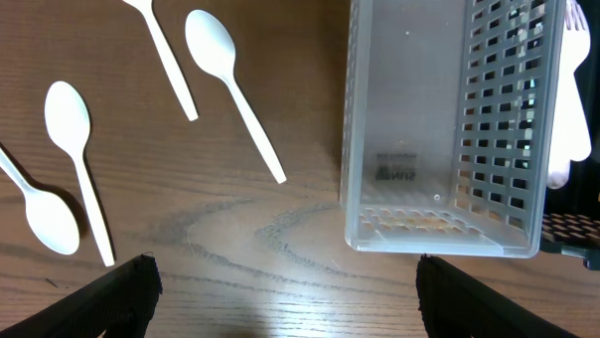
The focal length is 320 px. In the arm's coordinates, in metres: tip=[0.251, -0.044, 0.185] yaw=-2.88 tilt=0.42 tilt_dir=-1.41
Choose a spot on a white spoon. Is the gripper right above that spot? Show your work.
White spoon: at (210, 44)
Going straight down, the gripper lands at: (273, 187)
Offset right in the image ≈ -0.057 m
Offset up in the image ≈ 0.126 m
Image right, in the arm's axes = (cos(yaw), sin(yaw)) = (cos(-2.88), sin(-2.88)) = (-0.966, -0.259)
Image up, in the arm's axes = (-sin(yaw), cos(yaw)) = (0.259, -0.966)
Move = offset right * image right + offset up * image up = -0.057 * (-0.966, -0.259) + 0.126 * (0.259, -0.966) = (0.088, -0.107) m
New position = tip + move = (0.251, -0.044) + (0.088, -0.107) = (0.339, -0.151) m
Length of the move = sqrt(0.088^2 + (-0.107)^2) = 0.139 m
Lined up (within 0.02 m)? 0.139 >= 0.02, so no
